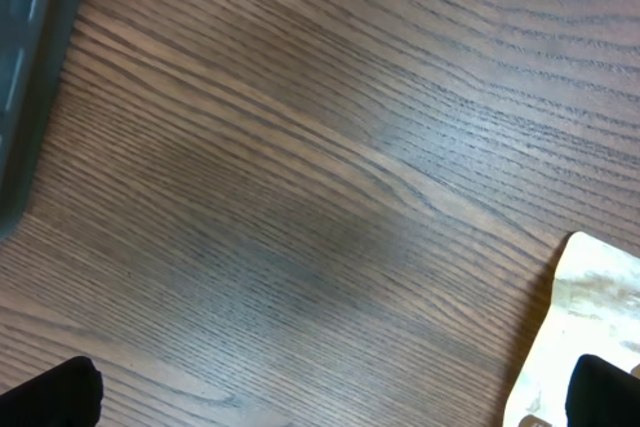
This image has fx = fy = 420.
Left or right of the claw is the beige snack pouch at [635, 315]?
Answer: right
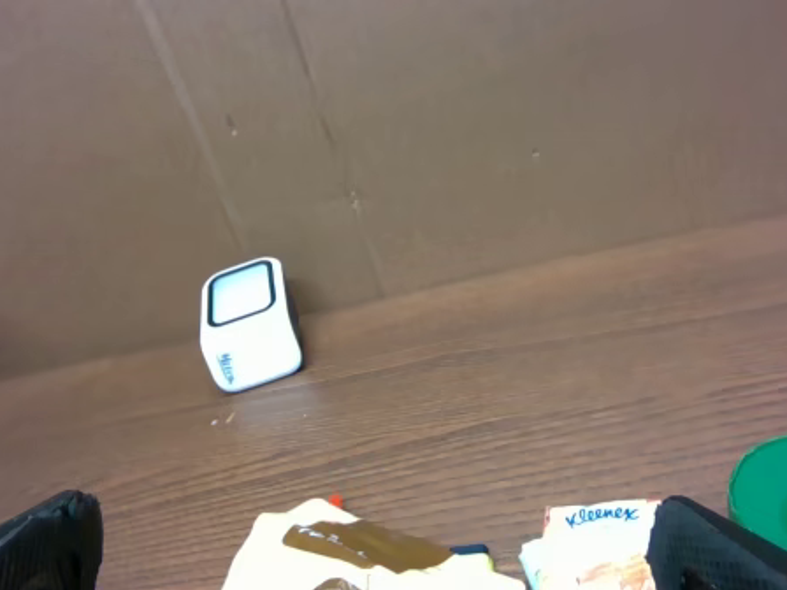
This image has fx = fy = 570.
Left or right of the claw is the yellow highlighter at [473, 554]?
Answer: right
